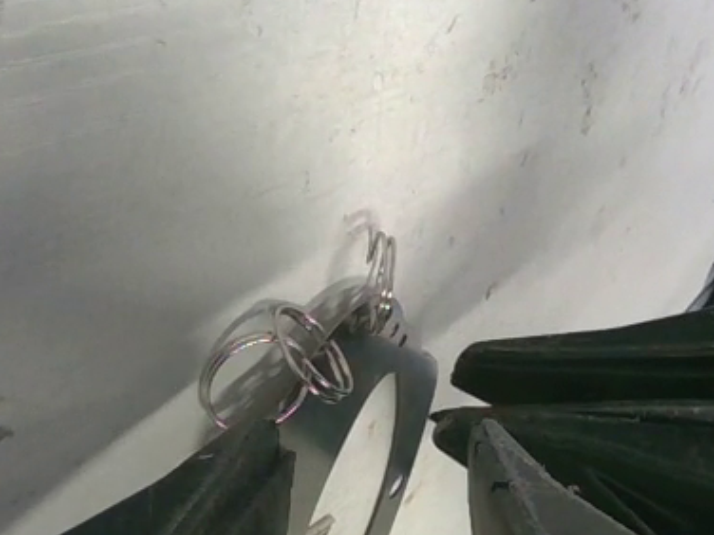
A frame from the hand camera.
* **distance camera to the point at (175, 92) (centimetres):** 13
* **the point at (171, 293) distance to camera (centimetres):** 14
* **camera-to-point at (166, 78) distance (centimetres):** 12
